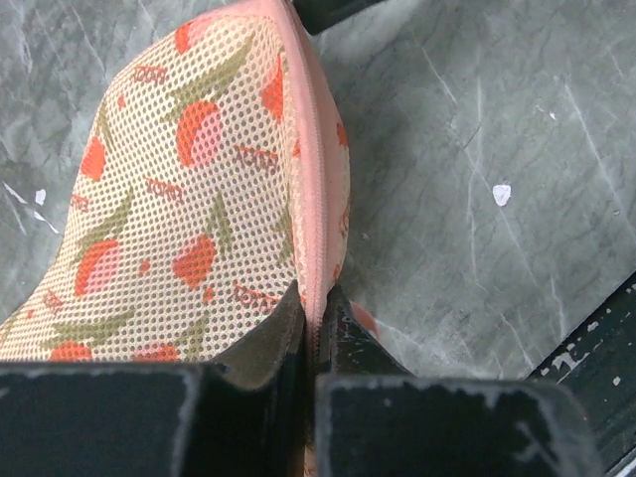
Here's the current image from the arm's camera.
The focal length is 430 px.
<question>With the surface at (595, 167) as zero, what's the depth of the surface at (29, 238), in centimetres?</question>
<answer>4.8 cm</answer>
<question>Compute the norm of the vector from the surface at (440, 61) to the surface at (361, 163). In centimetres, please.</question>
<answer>6.2 cm</answer>
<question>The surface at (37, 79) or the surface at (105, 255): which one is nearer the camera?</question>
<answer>The surface at (105, 255)</answer>
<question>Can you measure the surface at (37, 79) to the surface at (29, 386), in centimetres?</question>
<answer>25.7 cm</answer>
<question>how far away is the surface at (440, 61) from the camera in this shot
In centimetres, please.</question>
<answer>20.4 cm</answer>
